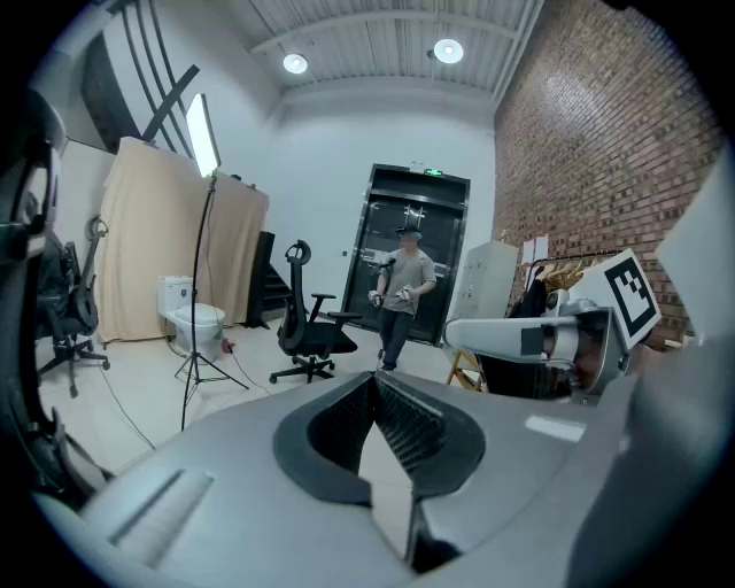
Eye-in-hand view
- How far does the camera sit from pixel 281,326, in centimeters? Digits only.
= 120
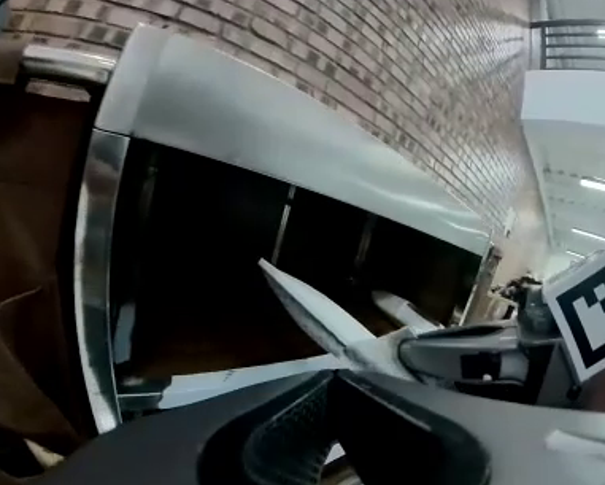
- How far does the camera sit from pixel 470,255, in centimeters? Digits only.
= 55
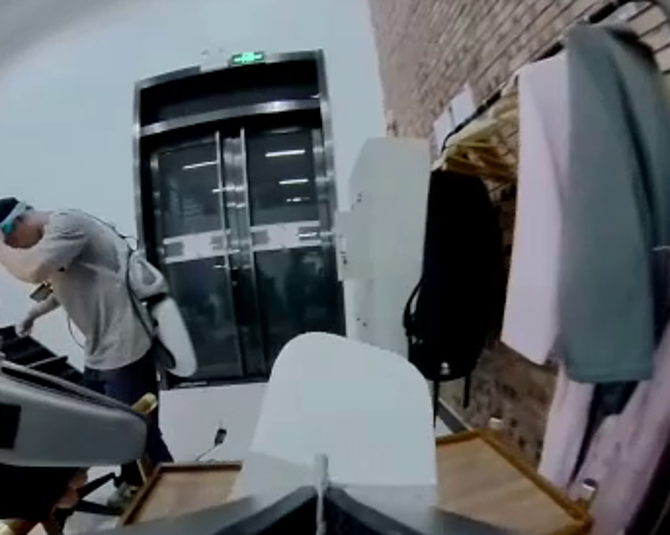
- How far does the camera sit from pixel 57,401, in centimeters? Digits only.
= 9
